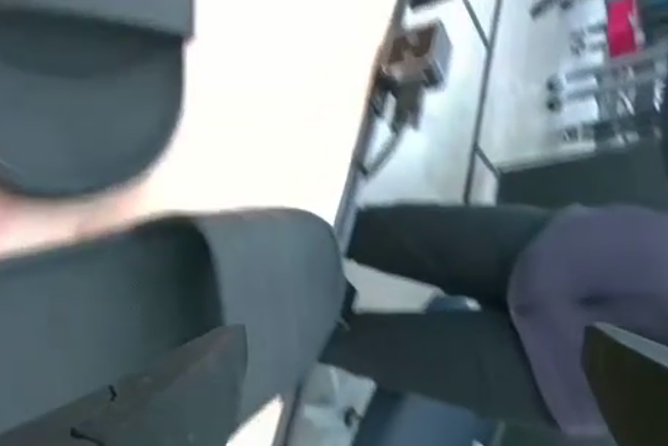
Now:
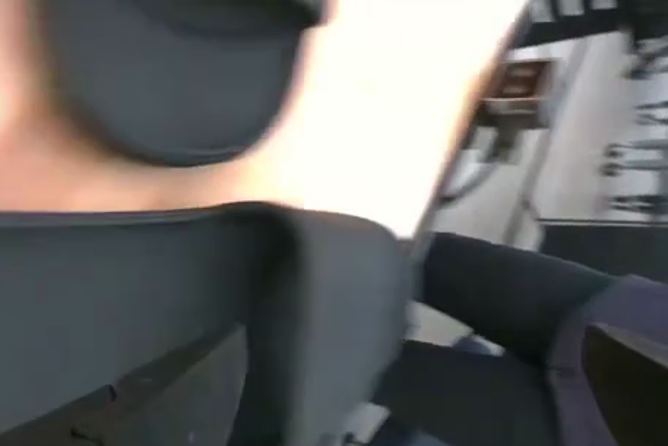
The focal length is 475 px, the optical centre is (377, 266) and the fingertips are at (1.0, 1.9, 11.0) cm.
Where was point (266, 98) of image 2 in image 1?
[154, 118]
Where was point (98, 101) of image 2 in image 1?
out of view
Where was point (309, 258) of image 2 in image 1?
[218, 259]
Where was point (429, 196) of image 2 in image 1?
[348, 170]
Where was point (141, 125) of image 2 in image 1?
[39, 167]
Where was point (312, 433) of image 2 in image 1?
[255, 397]
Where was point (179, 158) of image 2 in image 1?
[82, 189]
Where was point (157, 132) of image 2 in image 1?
[55, 170]
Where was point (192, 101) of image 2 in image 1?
[82, 135]
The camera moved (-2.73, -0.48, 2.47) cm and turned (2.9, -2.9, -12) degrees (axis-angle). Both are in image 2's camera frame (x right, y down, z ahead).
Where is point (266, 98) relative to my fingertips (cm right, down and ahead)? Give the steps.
In image 1: (154, 118)
Lens distortion: small
Without the rotation = (154, 118) rotated by (-2.9, 2.9, 12) degrees = (217, 108)
Parallax in x = 217 − 266 = -49 px
Pixels from centre = 217 − 377 = -160 px
Depth = (focal length × move right − pixels from centre × move ahead) / parallax = (475 × (-2.73) − (-160) × 2.47) / (-49) = (-1296.75 − (-395.2)) / (-49) = -901.55 / (-49) = 18.4 cm
Right of the camera = (x − centre x) × depth / focal length = (266 − 377) × 18.4 / 475 = -4.3 cm
Down from the camera = (y − centre y) × depth / focal length = (98 − 266) × 18.4 / 475 = -6.5 cm
Offset = (right, down, depth) − fingertips = (-4.3, -6.5, 18.4) − (1.0, 1.9, 11.0) = (-5.3, -8.4, 7.4) cm
Between the fingers? no
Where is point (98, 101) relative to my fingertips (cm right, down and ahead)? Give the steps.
In image 1: out of view, so can't triangulate
Depth by eye ≈ 14.0 cm
Right of the camera = (x − centre x) × depth / focal length = (98 − 377) × 14.0 / 475 = -8.2 cm
Down from the camera = (y − centre y) × depth / focal length = (101 − 266) × 14.0 / 475 = -4.9 cm
Offset = (right, down, depth) − fingertips = (-8.2, -4.9, 14.0) − (1.0, 1.9, 11.0) = (-9.2, -6.8, 3.0) cm
Between the fingers? no
